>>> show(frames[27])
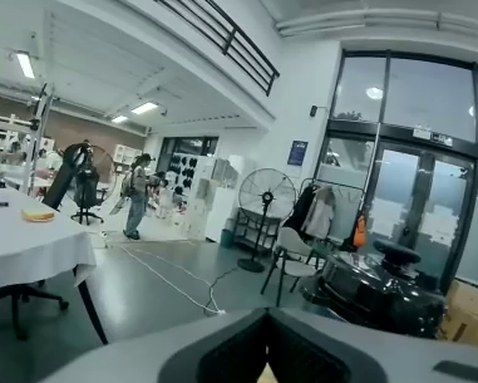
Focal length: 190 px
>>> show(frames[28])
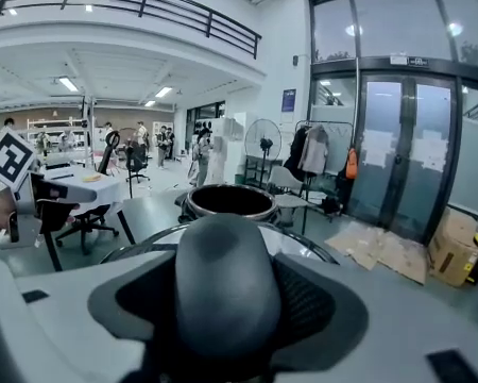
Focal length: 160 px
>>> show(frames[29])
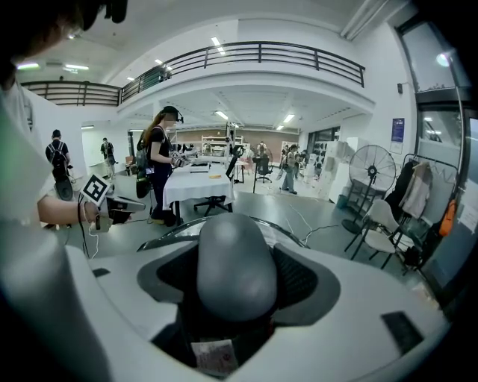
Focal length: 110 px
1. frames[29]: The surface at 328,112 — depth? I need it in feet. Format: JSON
{"estimate_ft": 8.9}
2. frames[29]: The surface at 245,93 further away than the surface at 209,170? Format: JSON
{"estimate": true}
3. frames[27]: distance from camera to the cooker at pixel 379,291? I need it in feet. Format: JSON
{"estimate_ft": 0.6}
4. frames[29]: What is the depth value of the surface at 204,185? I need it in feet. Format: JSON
{"estimate_ft": 3.3}
